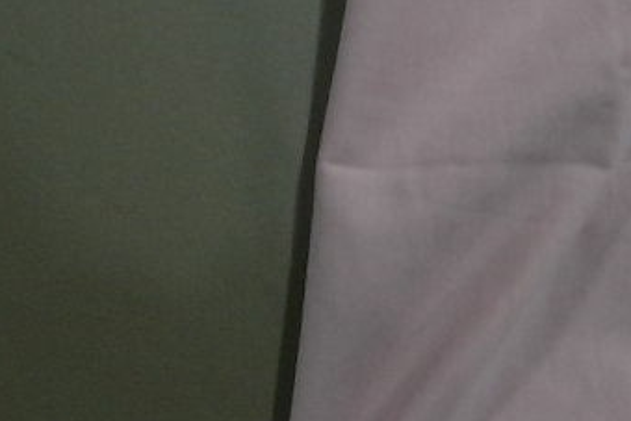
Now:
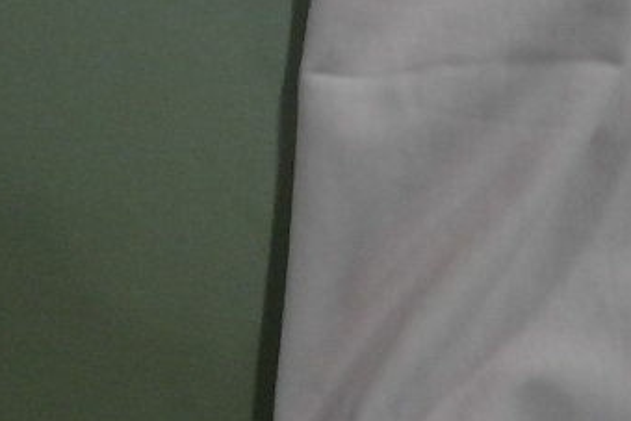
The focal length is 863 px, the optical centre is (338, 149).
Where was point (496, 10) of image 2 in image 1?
[497, 112]
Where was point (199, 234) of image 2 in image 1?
[220, 313]
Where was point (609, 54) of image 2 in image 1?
[597, 158]
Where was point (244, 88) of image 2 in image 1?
[265, 178]
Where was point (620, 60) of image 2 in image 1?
[607, 163]
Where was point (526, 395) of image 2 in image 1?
out of view
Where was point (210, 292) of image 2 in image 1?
[228, 367]
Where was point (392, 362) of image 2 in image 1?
out of view
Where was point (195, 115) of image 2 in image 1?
[220, 203]
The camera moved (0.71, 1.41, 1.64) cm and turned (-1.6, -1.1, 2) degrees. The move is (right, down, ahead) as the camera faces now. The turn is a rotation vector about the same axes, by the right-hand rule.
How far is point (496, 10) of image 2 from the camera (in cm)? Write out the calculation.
Same point in image 1: (497, 112)
Lens distortion: small
Without the rotation = (497, 112) rotated by (1.6, 1.1, -2) degrees = (513, 82)
Disparity in y = 82 - 10 = 72 px
Pixels from centre = 82 - 149 = -67 px
Depth = (focal length × move down - pixels from centre × move ahead) / disparity = (863 × 1.41 - (-67) × 1.64) / 72 = (1216.83 - (-109.88)) / 72 = 1326.71 / 72 = 18.4 cm
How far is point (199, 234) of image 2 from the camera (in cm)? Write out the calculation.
Same point in image 1: (220, 313)
Lens distortion: small
Without the rotation = (220, 313) rotated by (1.6, 1.1, -2) degrees = (243, 291)
Disparity in y = 291 - 234 = 57 px
Pixels from centre = 291 - 149 = 142 px
Depth = (focal length × move down - pixels from centre × move ahead) / disparity = (863 × 1.41 - 142 × 1.64) / 57 = (1216.83 - 232.88) / 57 = 983.95 / 57 = 17.3 cm
